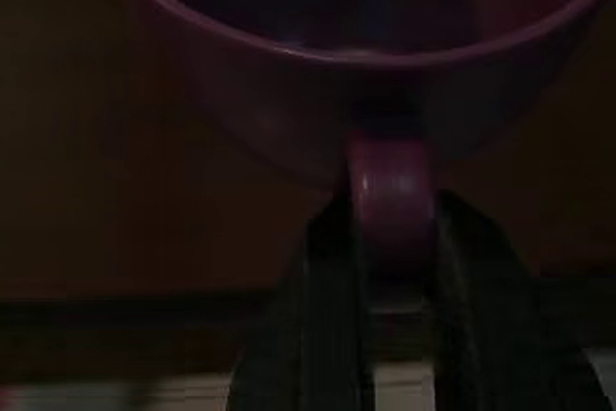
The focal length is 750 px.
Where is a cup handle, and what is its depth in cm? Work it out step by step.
Pixel: (391, 186)
Opposite edges: (388, 137), (398, 292)
Size in pixels = sqrt((398 - 388)^2 + (292 - 137)^2) = 155 px
Actual size: about 2.0 cm
Depth = focal length * actual size / size in pixels = 750 * 2.0 / 155 = 9.7 cm
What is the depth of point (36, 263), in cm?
30.2
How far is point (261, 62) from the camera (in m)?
0.098
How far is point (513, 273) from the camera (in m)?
0.086
